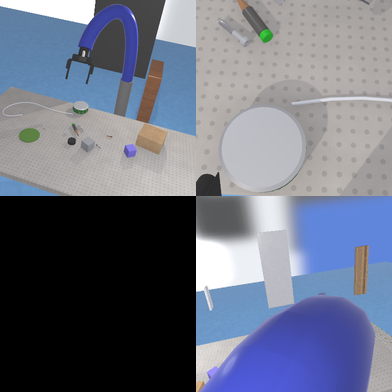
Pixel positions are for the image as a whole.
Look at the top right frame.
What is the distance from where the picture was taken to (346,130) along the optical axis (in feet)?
0.902

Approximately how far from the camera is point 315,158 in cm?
26.3

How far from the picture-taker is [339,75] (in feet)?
0.985

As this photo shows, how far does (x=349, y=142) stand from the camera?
0.886 ft

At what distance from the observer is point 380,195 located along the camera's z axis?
0.822 feet

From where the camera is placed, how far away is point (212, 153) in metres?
0.264

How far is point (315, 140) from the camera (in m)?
0.271

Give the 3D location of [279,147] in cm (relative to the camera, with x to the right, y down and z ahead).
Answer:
(-1.4, 4.8, 23.2)

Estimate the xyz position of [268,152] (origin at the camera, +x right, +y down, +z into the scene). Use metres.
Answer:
(-0.024, 0.052, 0.231)

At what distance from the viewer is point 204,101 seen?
0.285m

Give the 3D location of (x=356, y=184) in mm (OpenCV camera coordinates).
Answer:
(66, 92, 254)

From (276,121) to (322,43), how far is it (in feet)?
0.435

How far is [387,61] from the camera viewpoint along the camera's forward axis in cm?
30.8
